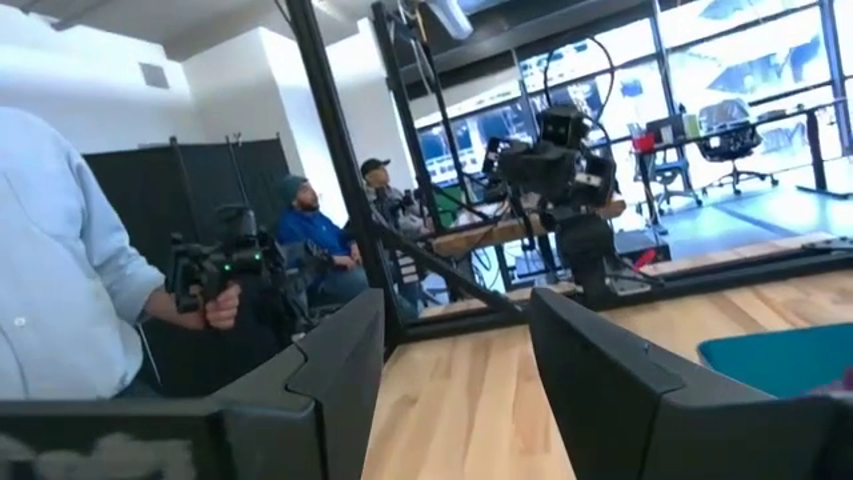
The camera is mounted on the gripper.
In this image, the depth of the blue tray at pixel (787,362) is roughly 39.1 cm.
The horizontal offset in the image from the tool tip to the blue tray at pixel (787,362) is 32.0 cm right.
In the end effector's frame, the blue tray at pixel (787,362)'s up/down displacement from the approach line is 18.6 cm down.
